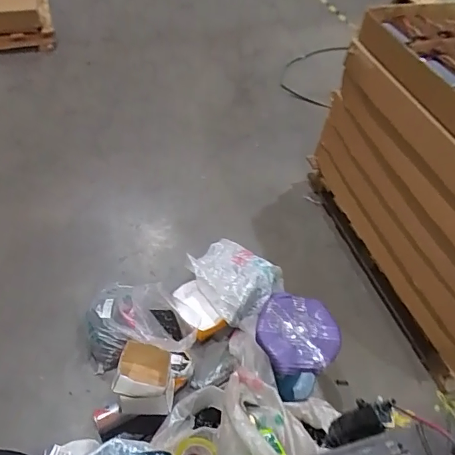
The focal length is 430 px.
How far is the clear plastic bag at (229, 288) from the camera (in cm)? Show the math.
Edges: (211, 244), (260, 308)
Real size ≈ 28.3 cm
Size in the image = √((260 - 211)² + (308 - 244)²) = 81 px
Depth = focal length · real size / size in the image = 430 · 28.3 / 81 = 150.2 cm
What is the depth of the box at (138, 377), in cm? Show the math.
Edges: (137, 340), (137, 414)
Real size ≈ 20.9 cm
Size in the image = 414 - 340 = 74 px
Depth = focal length · real size / size in the image = 430 · 20.9 / 74 = 121.4 cm
